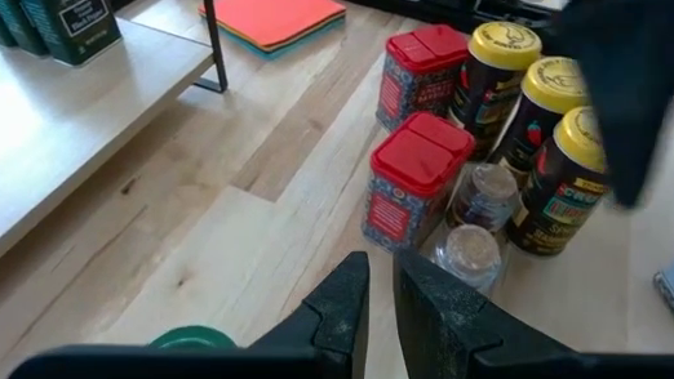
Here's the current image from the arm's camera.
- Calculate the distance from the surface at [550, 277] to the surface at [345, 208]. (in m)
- About 0.161 m
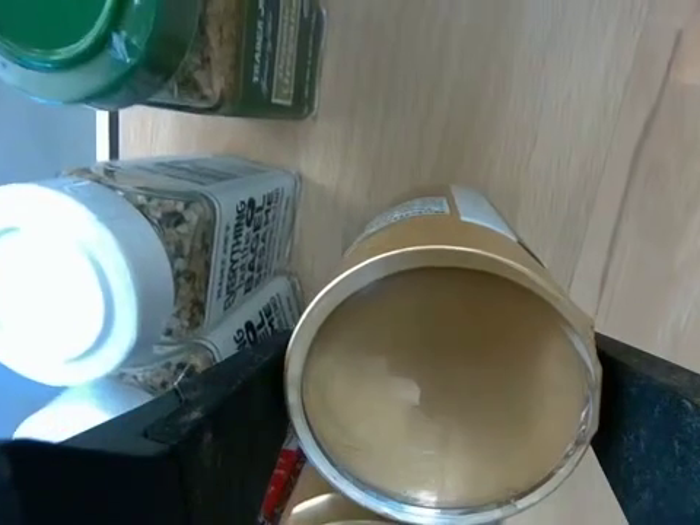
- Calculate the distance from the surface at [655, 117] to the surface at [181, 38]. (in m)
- About 0.194 m
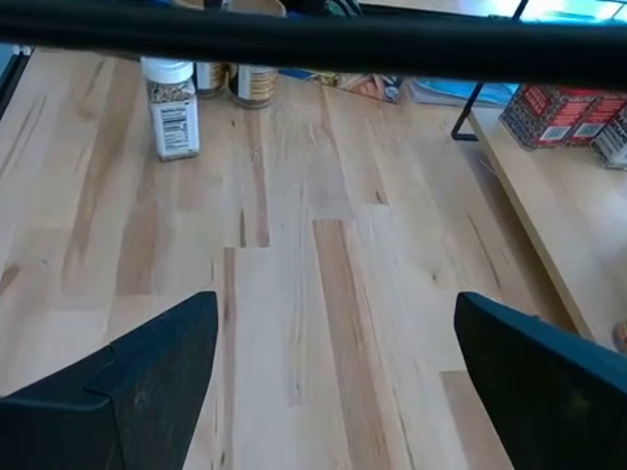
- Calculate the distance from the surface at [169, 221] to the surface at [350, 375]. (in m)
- About 0.216 m
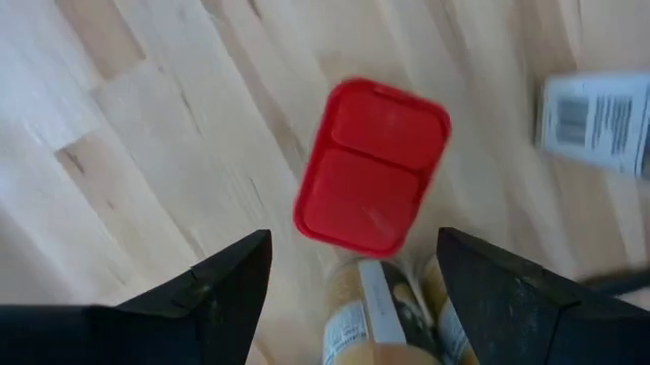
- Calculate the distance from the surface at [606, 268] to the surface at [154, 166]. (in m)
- About 0.313 m
